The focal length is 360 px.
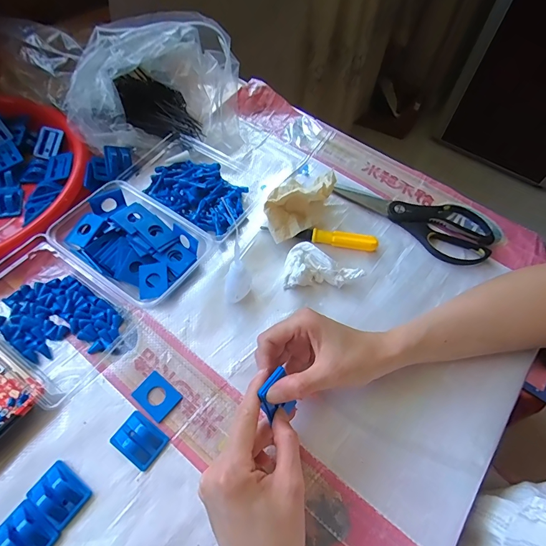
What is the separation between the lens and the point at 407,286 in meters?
0.427

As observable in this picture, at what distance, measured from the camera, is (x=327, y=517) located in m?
0.305

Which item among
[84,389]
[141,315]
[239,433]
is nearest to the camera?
[239,433]

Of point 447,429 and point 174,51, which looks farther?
point 174,51

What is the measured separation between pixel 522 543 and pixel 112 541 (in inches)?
13.05

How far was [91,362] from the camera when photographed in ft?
1.216

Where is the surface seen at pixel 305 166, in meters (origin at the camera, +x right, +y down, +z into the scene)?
(0.048, -0.157, 0.523)

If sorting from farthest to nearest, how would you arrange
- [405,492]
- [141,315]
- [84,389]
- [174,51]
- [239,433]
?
[174,51] > [141,315] > [84,389] > [405,492] > [239,433]

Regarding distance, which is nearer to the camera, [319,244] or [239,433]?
[239,433]

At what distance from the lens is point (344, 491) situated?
31.5cm

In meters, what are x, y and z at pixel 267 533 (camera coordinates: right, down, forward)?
(-0.004, 0.176, 0.240)

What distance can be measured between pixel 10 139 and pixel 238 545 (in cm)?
56.6

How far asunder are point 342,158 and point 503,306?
298 millimetres

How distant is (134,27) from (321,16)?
992mm

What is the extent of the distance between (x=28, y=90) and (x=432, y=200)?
598 mm

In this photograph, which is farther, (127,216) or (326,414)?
(127,216)

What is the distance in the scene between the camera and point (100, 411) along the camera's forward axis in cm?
34.5

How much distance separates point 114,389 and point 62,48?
456 millimetres

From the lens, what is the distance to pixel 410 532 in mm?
303

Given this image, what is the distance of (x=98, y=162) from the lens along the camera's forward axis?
0.481m

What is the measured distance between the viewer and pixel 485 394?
0.364 meters

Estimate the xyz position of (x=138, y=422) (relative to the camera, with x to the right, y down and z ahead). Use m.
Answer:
(-0.126, 0.140, 0.334)

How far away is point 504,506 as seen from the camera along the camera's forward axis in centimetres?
32.8
